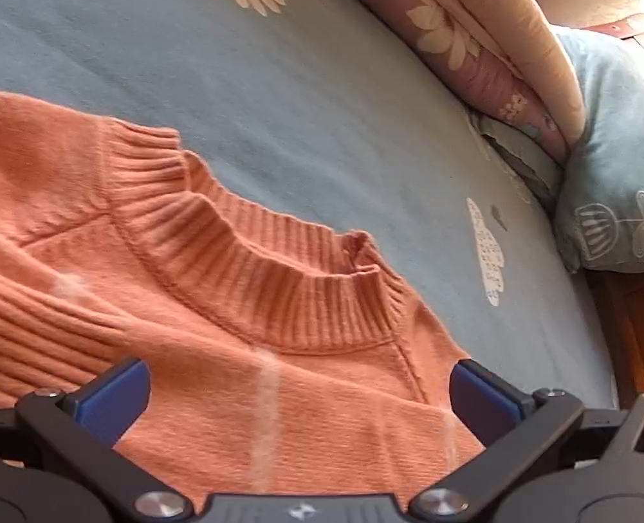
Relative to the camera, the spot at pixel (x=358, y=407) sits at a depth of 0.226 m.
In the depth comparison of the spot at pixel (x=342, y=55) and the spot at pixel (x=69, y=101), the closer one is the spot at pixel (x=69, y=101).
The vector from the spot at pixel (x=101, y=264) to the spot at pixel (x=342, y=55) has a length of 0.367 m.
